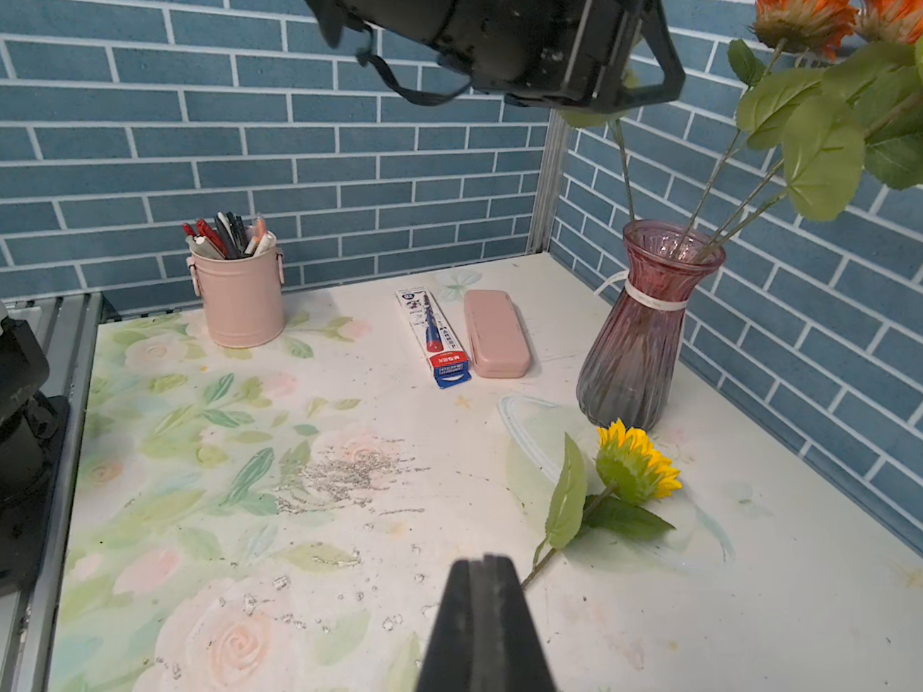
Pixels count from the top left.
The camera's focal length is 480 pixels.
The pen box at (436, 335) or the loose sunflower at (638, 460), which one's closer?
The loose sunflower
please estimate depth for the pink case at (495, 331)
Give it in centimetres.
64.4 centimetres
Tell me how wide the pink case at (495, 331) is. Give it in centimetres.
7.9 centimetres
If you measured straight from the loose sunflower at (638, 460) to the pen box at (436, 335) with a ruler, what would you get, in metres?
0.297 metres
